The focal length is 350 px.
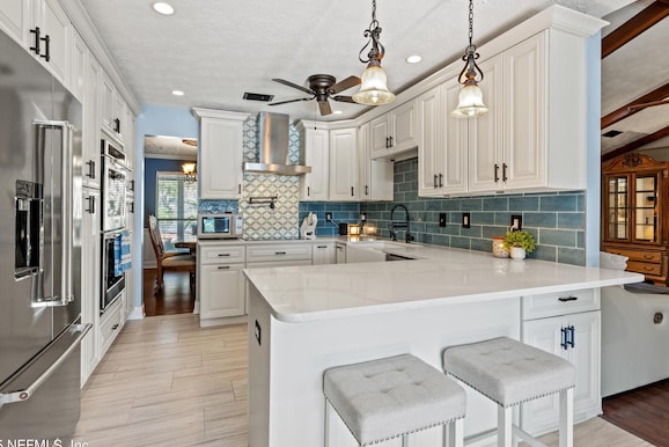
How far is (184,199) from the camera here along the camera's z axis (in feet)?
25.9

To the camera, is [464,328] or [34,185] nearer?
[34,185]

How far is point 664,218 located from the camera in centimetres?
585

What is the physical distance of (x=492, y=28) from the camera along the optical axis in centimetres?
237

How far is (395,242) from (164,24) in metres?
2.88

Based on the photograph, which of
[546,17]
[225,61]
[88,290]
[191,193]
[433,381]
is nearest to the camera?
[433,381]

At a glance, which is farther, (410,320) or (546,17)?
(546,17)

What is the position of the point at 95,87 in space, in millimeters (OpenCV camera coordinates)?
(-1789, -1018, 2590)

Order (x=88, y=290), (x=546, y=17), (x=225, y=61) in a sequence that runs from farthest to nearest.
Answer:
(x=225, y=61)
(x=88, y=290)
(x=546, y=17)

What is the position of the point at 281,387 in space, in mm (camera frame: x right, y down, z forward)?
(-211, 653, 1399)

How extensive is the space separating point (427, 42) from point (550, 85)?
921 millimetres

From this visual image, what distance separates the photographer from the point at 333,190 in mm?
4665

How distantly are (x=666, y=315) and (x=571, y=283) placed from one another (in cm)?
157

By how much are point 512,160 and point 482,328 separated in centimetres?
117

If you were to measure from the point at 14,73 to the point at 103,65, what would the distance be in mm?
1854

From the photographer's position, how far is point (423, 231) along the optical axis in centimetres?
381

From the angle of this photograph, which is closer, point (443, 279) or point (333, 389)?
point (333, 389)

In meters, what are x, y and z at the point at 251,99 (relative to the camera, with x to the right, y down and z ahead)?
(-0.93, -1.39, 3.90)

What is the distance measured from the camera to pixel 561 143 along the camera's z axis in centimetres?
213

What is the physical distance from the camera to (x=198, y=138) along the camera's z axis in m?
4.40

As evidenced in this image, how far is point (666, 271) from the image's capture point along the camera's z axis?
5794 millimetres

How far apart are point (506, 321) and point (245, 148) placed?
12.2 feet

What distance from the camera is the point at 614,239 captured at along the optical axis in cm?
656
